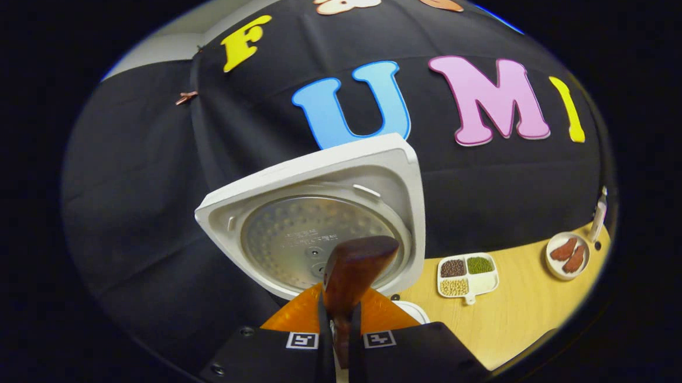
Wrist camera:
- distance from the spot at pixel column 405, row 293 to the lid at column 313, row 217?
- 38.9 centimeters
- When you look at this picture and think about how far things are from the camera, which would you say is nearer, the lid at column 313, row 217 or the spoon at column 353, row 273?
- The spoon
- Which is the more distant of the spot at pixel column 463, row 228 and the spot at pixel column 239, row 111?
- The spot at pixel column 239, row 111
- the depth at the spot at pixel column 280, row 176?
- 14.3 centimeters
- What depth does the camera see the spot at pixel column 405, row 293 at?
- 38.7 centimeters
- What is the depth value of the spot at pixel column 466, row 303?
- 27.3 centimeters
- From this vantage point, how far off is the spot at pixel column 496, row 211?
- 43.4 centimeters
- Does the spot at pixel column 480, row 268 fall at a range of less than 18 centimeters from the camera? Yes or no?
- No
